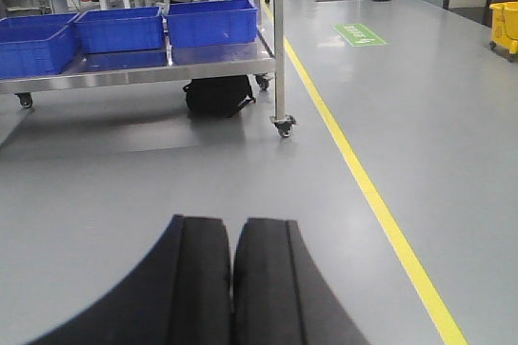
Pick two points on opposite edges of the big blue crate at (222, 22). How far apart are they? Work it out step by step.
Actual size: about 44.2 cm
Edges: (167, 26), (256, 20)
Size in the image = sqrt((256 - 167)^2 + (26 - 20)^2) = 89 px
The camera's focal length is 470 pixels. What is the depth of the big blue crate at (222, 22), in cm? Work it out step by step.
Distance = focal length * actual size / size in the image = 470 * 44.2 / 89 = 233.4 cm
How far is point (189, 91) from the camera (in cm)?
250.0
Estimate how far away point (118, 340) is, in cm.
7.3
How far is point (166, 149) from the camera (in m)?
2.18
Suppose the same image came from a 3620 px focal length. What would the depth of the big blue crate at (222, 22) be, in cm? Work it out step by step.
Distance = focal length * actual size / size in the image = 3620 * 44.2 / 89 = 1797.8 cm
